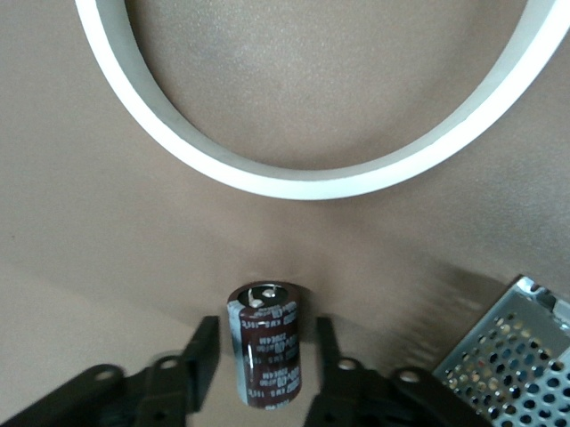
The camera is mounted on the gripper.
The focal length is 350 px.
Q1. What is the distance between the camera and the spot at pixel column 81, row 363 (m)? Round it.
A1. 0.19 metres

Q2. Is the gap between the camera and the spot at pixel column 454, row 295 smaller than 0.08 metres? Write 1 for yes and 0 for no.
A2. 0

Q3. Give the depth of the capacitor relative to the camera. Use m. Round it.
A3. 0.14 metres

